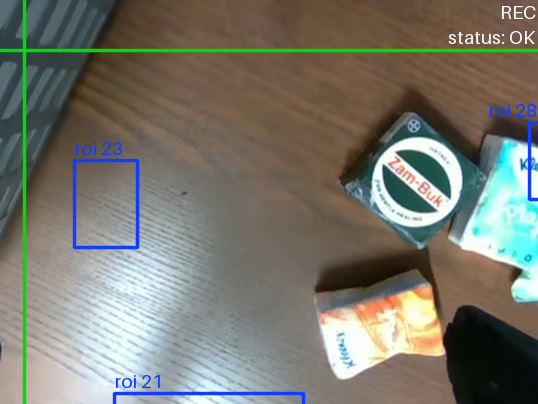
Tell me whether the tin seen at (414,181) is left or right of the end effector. Right.
